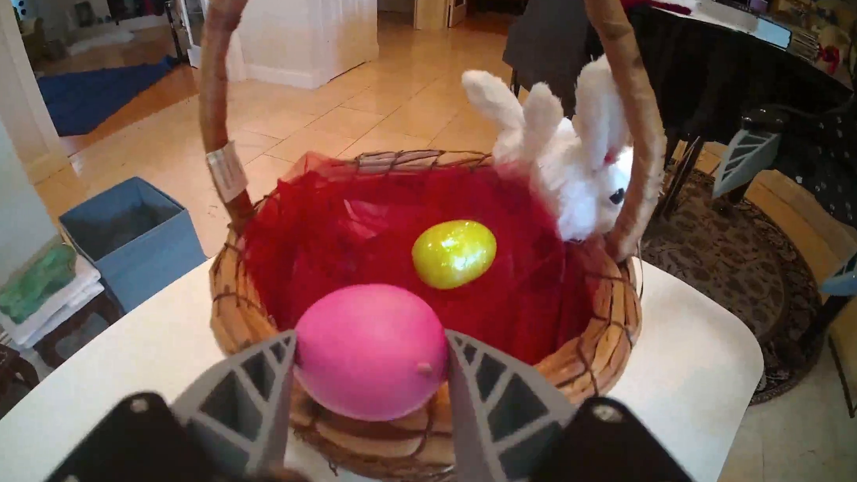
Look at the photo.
Q: Between the dark piano at pixel <721, 52> and the glittery yellow egg at pixel <453, 246>, which would max() with key set to pixel x return, the dark piano at pixel <721, 52> or the glittery yellow egg at pixel <453, 246>?
1: the glittery yellow egg 2: the dark piano
A: 2
Q: Numbering the items starting from the image's left edge, which gets number 1, the pink egg at pixel <372, 351> or the dark piano at pixel <721, 52>?
1: the dark piano 2: the pink egg
A: 2
Q: If both were identical tools, which would look larger to this wrist camera, the glittery yellow egg at pixel <453, 246> or the dark piano at pixel <721, 52>?
1: the dark piano 2: the glittery yellow egg
A: 2
Q: With two side-by-side cameras at this spot, which would have the bigger pixel offset between views: the pink egg at pixel <372, 351> or the dark piano at pixel <721, 52>?
1: the pink egg 2: the dark piano
A: 1
